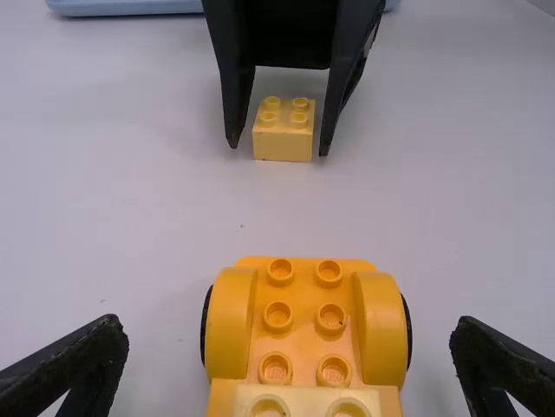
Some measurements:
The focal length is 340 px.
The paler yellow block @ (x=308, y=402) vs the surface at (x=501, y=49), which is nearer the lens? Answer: paler yellow block @ (x=308, y=402)
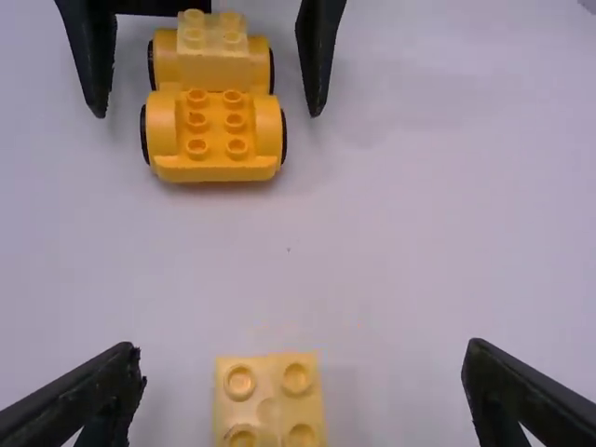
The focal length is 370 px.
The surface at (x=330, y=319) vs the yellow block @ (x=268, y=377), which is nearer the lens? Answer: yellow block @ (x=268, y=377)
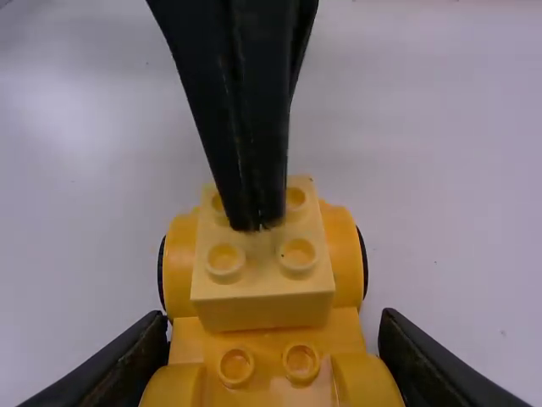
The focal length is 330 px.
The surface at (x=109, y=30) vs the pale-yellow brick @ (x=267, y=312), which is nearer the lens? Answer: pale-yellow brick @ (x=267, y=312)
